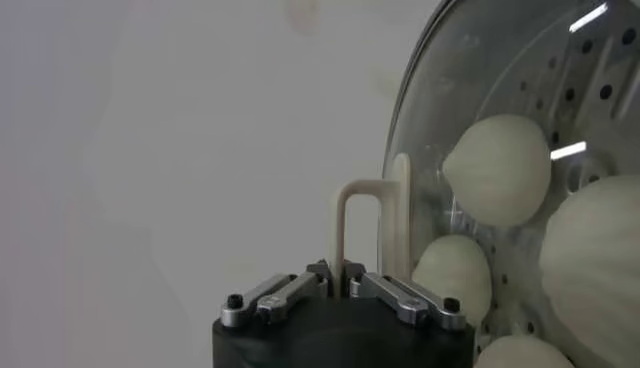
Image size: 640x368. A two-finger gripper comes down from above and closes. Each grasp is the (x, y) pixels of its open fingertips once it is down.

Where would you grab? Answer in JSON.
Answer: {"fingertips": [[494, 105], [501, 240]]}

